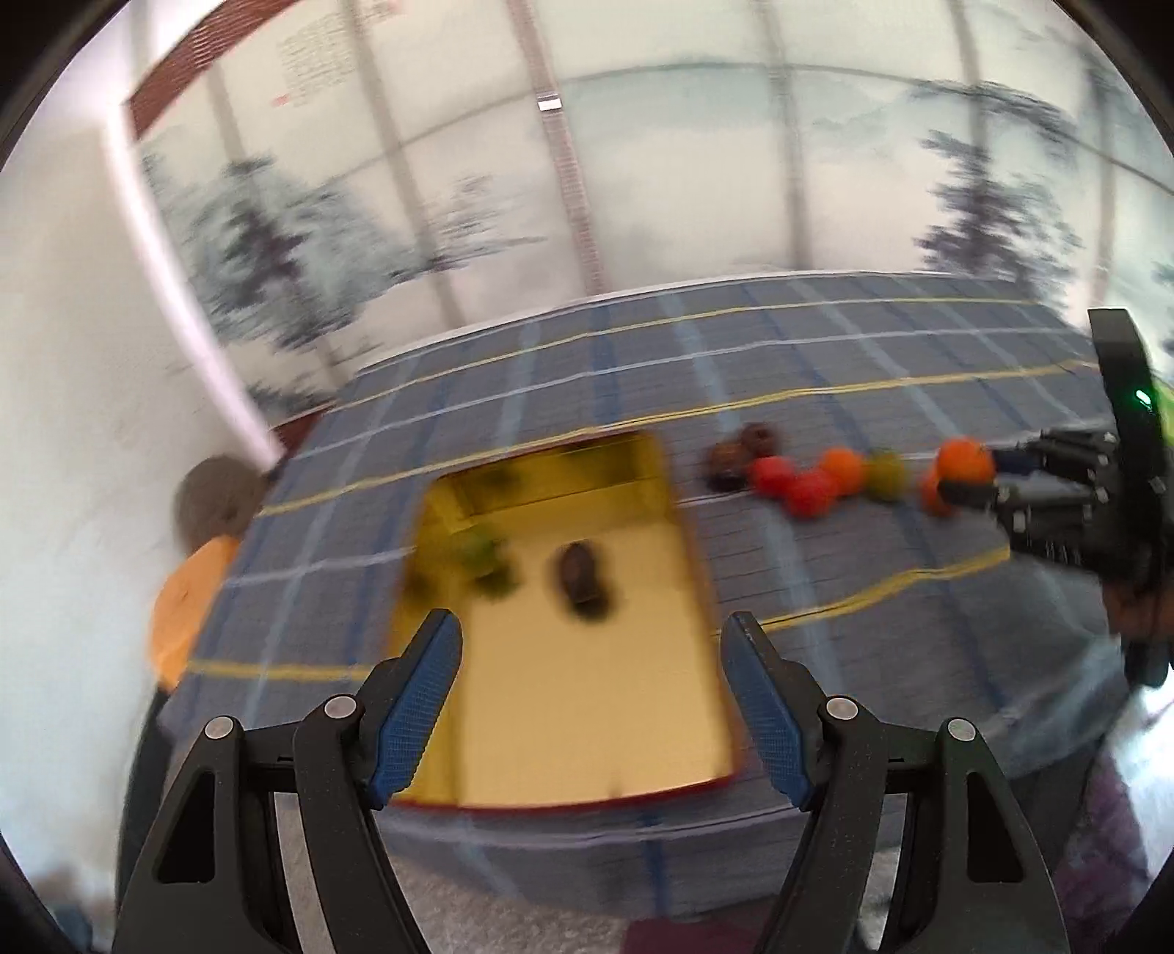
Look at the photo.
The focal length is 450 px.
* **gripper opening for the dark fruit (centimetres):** 2.8
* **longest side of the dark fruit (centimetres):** 5.0
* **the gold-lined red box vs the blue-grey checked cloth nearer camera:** gold-lined red box
